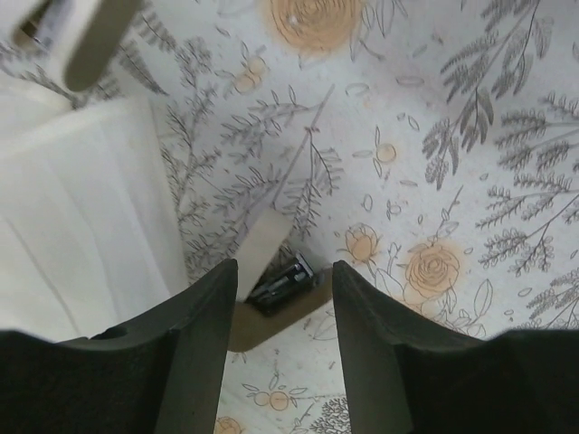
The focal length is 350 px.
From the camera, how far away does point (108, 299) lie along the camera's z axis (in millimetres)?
168

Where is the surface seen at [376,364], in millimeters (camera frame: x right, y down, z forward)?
(18, 31, 75)

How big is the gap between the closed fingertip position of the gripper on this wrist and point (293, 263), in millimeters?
30

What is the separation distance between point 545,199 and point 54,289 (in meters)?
0.240

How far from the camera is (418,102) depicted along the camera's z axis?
6.49 inches

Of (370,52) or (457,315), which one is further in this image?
(457,315)

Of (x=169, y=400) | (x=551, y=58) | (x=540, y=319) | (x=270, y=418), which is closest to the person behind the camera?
(x=169, y=400)

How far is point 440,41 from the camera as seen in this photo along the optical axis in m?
0.159

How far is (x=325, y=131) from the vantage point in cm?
17.1

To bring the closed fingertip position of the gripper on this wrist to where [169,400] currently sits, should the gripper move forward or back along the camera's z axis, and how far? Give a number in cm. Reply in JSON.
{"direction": "back", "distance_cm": 8.1}

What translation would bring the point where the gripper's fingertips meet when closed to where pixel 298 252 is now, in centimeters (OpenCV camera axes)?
(0.8, -0.2, 3.5)

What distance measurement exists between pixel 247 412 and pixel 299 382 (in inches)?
1.51

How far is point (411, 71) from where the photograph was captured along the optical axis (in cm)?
16.3

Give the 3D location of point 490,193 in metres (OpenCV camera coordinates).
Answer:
(0.097, -0.014, 0.170)

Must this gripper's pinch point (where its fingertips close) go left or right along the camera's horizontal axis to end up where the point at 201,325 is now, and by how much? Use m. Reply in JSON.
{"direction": "left", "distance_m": 0.020}

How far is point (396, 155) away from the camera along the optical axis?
171 millimetres

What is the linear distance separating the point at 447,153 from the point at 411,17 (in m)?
0.064

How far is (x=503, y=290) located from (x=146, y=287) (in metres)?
0.178

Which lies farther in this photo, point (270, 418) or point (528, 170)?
point (270, 418)

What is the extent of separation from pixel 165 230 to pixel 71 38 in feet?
0.299

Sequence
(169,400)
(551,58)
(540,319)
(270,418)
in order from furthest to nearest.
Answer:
(270,418) > (540,319) > (551,58) > (169,400)

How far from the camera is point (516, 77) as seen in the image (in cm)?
15.9

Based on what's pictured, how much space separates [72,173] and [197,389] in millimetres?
121

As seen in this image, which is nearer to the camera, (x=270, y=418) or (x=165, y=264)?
(x=165, y=264)

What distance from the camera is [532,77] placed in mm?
158

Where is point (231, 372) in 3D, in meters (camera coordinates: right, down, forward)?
(-0.035, 0.087, 0.203)

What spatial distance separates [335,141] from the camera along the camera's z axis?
172 mm
